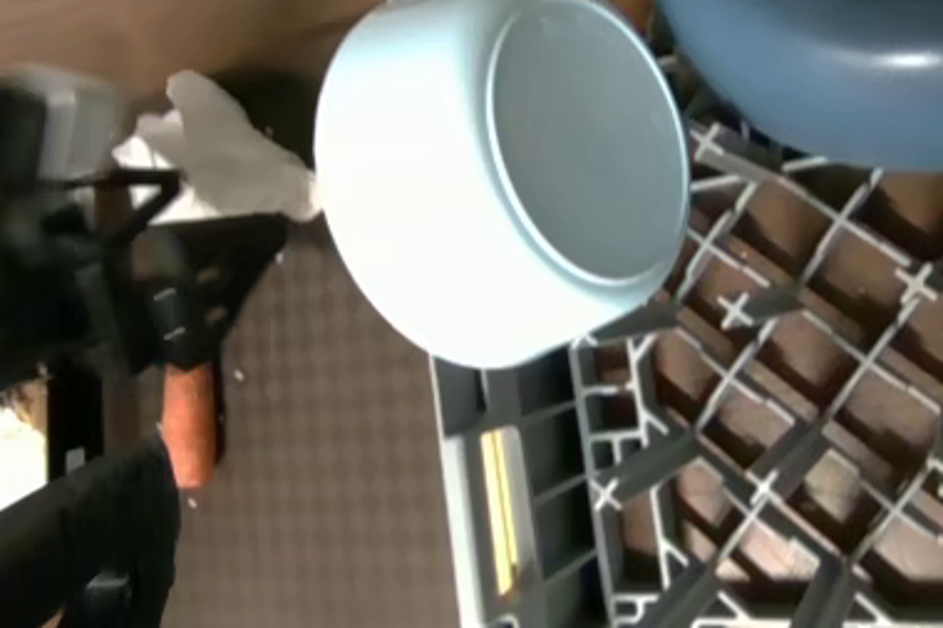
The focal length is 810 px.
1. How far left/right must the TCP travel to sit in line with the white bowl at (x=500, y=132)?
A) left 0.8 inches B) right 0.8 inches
A
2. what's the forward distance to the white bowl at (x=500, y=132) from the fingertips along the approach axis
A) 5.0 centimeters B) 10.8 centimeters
B
